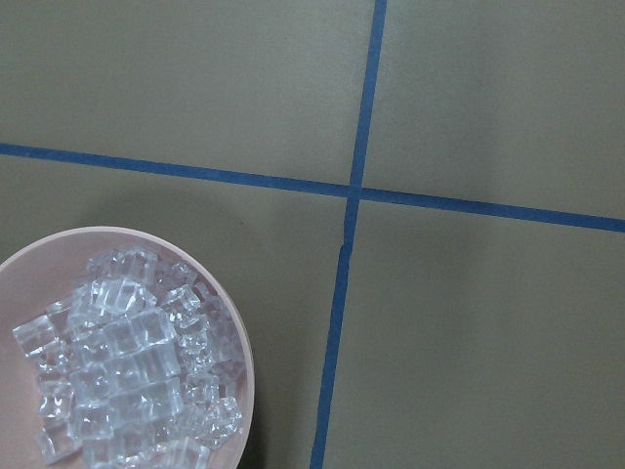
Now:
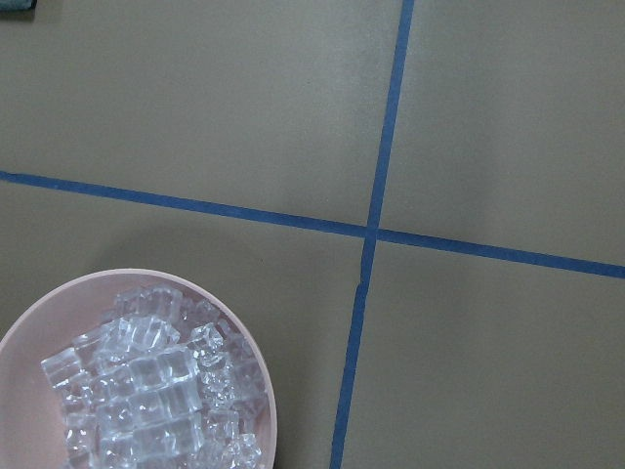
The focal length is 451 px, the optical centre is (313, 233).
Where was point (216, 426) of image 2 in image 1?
[194, 390]
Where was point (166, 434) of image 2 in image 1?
[143, 399]
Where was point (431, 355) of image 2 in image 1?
[418, 315]
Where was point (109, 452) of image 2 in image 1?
[85, 420]
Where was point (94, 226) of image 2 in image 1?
[68, 193]
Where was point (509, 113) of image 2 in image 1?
[495, 64]
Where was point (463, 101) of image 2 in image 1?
[447, 52]
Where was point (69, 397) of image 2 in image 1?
[44, 366]
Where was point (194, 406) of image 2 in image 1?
[172, 371]
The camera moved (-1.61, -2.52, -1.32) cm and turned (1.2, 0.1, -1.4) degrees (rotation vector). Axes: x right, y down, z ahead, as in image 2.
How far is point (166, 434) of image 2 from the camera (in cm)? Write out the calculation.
Match in image 1: (143, 399)
Lens distortion: small
With the camera's turn undone = (143, 399) rotated by (-1.2, -0.1, 1.4) degrees = (137, 406)
Parallax in x = 137 - 166 = -29 px
Pixels from centre = 137 - 313 = -176 px
Depth = (focal length * move right - pixels from centre * move ahead) / parallax = (451 * (-1.61) - (-176) * (-1.32)) / (-29) = (-726.11 - 232.32) / (-29) = -958.43 / (-29) = 33.0 cm
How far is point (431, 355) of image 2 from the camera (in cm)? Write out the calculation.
Match in image 1: (418, 315)
Lens distortion: small
With the camera's turn undone = (418, 315) rotated by (-1.2, -0.1, 1.4) degrees = (415, 327)
Parallax in y = 327 - 355 = -28 px
Pixels from centre = 327 - 233 = 94 px
Depth = (focal length * move down - pixels from centre * move ahead) / parallax = (451 * (-2.52) - 94 * (-1.32)) / (-28) = (-1136.52 - (-124.08)) / (-28) = -1012.44 / (-28) = 36.2 cm
